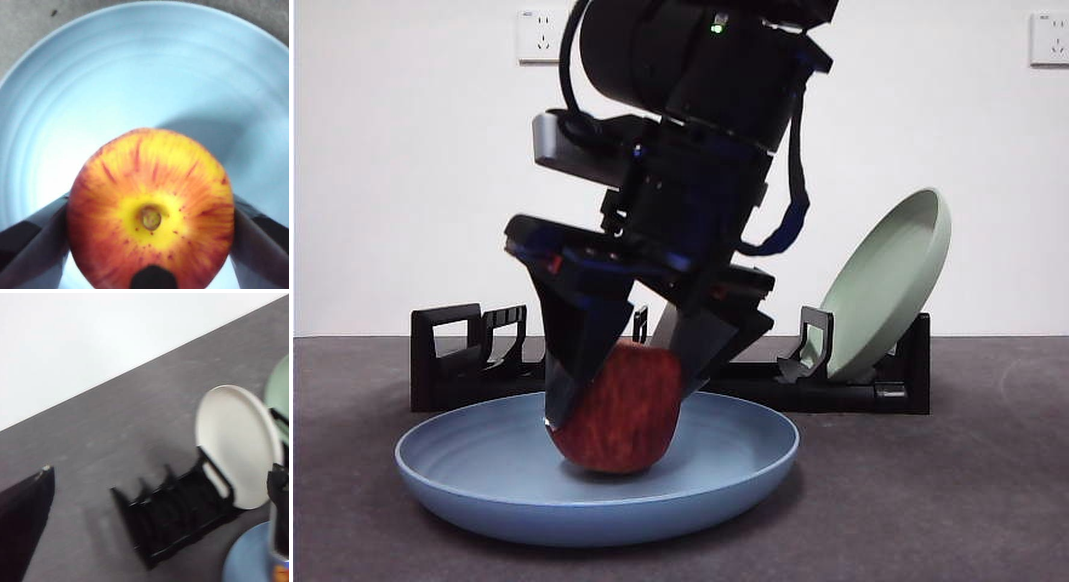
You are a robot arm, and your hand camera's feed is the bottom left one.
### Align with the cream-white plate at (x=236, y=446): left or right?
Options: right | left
right

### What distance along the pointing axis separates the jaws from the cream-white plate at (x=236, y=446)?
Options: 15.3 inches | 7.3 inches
15.3 inches

